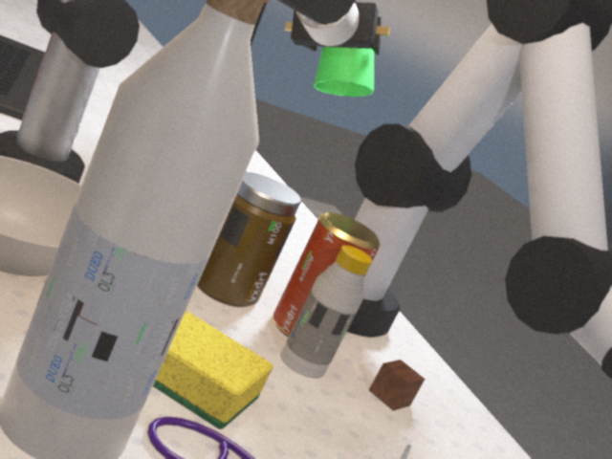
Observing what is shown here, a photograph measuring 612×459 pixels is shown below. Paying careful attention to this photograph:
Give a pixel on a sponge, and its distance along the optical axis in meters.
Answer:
(211,373), 0.649 meters

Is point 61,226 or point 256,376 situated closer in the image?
point 256,376

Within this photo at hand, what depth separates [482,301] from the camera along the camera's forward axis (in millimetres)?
3890

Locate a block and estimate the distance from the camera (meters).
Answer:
(396,384), 0.795 meters

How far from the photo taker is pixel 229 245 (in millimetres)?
826

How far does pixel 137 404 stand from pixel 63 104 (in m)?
0.431

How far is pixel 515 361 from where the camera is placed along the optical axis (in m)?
3.373

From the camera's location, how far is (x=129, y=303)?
0.501m

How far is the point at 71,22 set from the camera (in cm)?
82.7

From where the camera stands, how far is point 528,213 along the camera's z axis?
6.248 m

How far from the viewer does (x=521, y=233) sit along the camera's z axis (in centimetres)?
553.7

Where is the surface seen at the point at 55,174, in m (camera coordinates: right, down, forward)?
(-0.239, -0.053, 0.818)

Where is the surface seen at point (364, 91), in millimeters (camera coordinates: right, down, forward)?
(80, -188, 1165)

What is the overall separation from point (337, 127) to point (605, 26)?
532.2 cm

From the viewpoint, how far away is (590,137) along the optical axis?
30.39 inches

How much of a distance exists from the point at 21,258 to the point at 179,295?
0.728 ft

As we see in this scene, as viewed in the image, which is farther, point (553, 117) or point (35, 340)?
point (553, 117)

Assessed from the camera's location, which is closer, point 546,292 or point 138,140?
point 138,140

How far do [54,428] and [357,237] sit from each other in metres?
0.366
